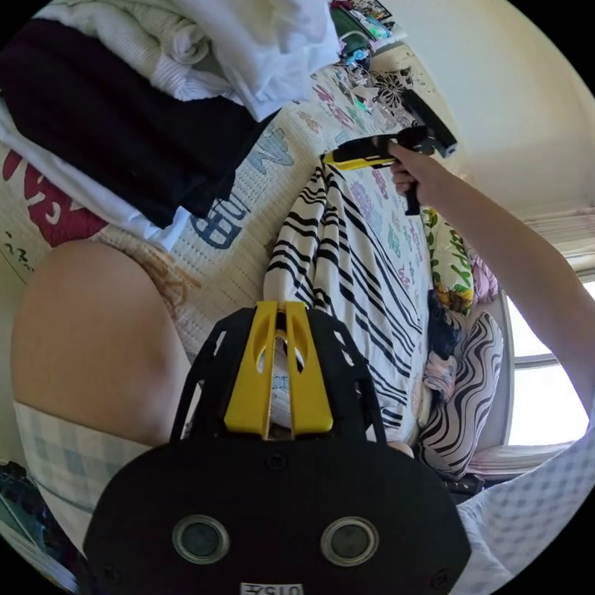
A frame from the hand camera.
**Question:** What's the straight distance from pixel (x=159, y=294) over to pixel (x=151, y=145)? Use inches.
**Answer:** My estimate is 4.6 in.

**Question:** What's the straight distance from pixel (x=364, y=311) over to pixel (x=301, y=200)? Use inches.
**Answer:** My estimate is 9.5 in.

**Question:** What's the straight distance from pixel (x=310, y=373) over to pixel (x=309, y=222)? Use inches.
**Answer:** My estimate is 9.9 in.

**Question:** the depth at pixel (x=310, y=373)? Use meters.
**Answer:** Roughly 0.079 m.

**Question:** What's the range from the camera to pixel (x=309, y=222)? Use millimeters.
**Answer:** It's roughly 289 mm from the lens.

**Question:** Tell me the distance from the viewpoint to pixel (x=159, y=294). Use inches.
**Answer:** 6.1 in from the camera.

